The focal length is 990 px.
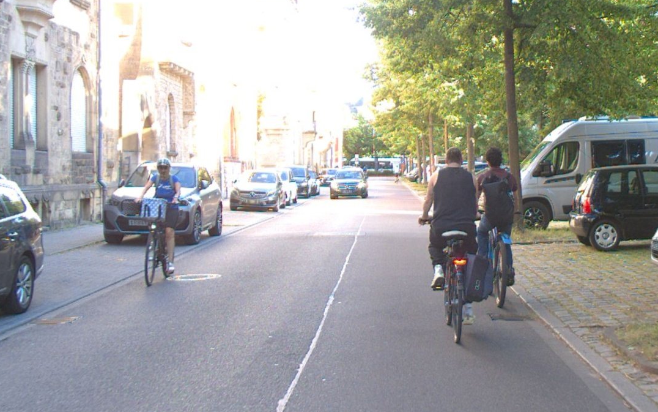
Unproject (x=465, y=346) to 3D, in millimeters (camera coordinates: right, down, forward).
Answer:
(1206, 1174, 8668)

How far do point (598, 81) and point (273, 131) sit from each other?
58.3 metres

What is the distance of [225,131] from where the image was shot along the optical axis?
1853 inches

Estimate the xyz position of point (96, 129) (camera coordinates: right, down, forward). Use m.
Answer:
(-6.21, -1.97, 27.36)

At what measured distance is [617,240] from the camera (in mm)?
17082

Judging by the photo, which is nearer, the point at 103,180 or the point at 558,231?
the point at 558,231

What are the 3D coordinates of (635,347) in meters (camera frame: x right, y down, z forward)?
(2.57, 1.13, 8.12)

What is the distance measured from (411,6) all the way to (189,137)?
22235 millimetres

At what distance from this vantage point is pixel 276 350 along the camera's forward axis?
8.62m

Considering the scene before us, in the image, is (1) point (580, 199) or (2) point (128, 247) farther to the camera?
(2) point (128, 247)

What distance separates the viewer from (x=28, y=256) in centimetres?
1147

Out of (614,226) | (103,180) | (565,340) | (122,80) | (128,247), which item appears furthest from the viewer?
(122,80)

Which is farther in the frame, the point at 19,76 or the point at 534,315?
the point at 19,76

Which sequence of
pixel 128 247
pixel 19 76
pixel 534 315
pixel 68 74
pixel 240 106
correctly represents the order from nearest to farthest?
pixel 534 315 → pixel 128 247 → pixel 19 76 → pixel 68 74 → pixel 240 106

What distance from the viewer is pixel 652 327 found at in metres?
8.67

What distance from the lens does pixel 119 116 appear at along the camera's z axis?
96.7 feet

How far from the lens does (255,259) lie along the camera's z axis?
17.1 m

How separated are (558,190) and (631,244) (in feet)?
14.5

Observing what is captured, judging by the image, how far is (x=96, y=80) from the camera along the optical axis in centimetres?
2726

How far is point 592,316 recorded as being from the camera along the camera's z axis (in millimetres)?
10122

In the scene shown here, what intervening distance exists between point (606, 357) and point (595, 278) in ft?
16.8

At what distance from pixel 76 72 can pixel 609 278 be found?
16.6m

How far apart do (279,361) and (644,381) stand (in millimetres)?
2904
